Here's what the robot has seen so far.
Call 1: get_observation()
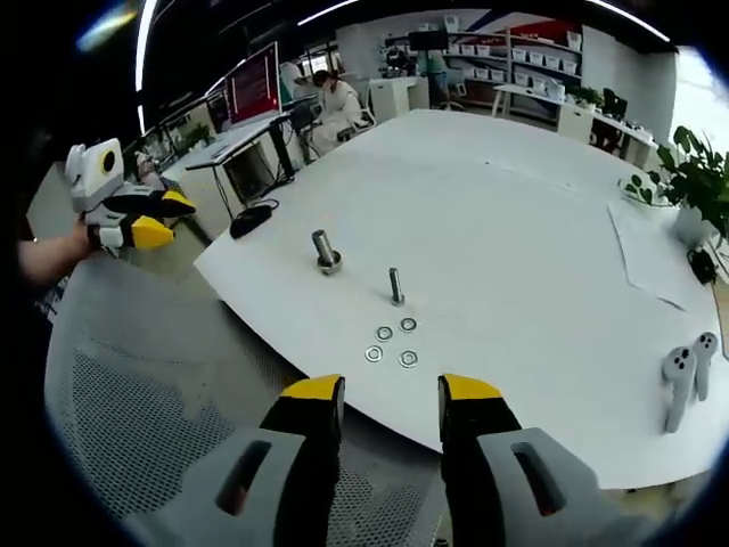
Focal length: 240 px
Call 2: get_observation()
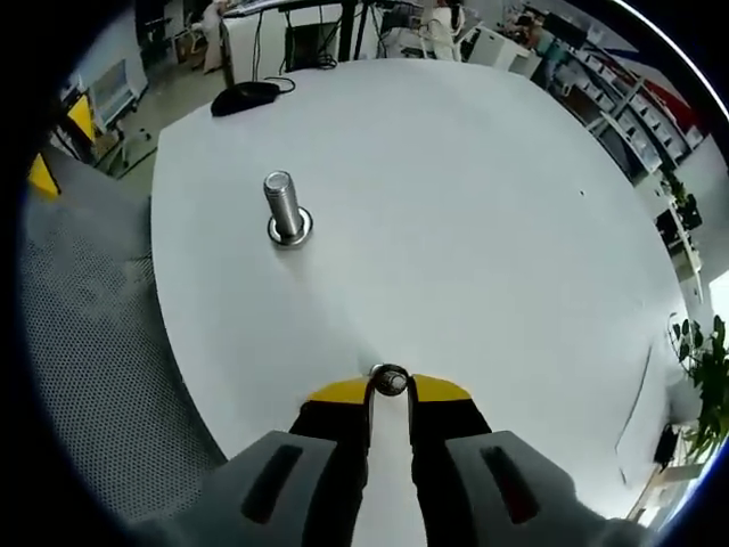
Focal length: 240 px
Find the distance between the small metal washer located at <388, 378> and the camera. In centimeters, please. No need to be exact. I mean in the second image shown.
12 cm.

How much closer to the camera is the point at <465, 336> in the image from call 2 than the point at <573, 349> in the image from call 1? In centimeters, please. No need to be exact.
3 cm.

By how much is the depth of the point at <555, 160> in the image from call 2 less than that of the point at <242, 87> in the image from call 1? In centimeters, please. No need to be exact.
21 cm.

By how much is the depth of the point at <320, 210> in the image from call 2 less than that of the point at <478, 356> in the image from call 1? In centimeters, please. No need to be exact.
4 cm.

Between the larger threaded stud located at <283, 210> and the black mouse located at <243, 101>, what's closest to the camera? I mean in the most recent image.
The larger threaded stud.

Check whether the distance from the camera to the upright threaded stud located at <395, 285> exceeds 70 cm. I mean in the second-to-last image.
No.

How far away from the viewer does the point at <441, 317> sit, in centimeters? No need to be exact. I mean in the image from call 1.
28 cm.

